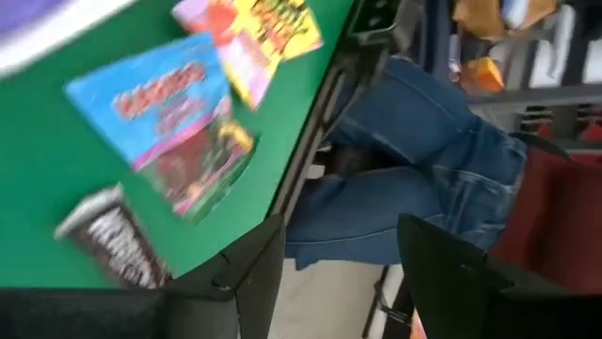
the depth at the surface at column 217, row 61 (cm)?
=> 16.6 cm
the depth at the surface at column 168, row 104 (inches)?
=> 6.2 in
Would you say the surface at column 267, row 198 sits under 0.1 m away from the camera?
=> No
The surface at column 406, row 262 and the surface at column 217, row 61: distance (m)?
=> 0.139 m
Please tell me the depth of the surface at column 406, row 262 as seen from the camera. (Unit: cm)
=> 9.3 cm
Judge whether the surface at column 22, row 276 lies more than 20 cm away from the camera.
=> No
